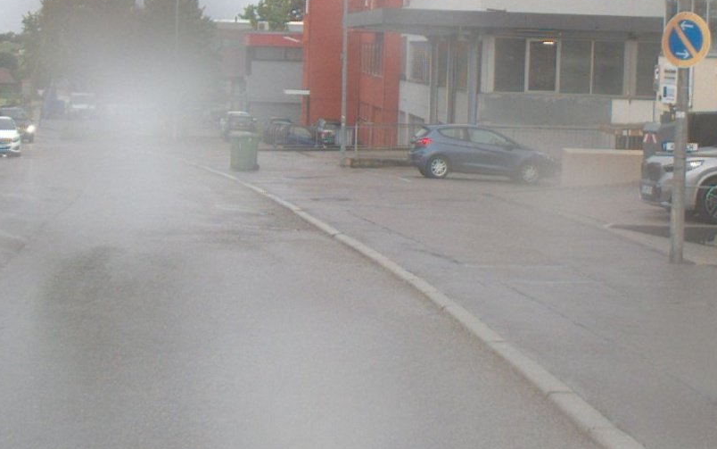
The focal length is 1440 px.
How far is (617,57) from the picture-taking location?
53.8 metres

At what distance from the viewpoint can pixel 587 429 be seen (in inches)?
298

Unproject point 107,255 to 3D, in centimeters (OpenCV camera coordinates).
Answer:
(-297, 35, 1701)

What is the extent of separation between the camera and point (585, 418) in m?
7.64

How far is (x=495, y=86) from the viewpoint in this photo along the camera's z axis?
5349 cm

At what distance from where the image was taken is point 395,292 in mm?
13341

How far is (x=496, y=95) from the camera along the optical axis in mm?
53358

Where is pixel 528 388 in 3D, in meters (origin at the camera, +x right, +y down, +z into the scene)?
(1.02, 0.94, 8.79)

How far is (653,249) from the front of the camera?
1769 cm

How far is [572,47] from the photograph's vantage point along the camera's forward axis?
176ft

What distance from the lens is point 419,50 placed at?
2728 inches

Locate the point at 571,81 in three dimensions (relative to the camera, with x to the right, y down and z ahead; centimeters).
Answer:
(791, -509, 5375)
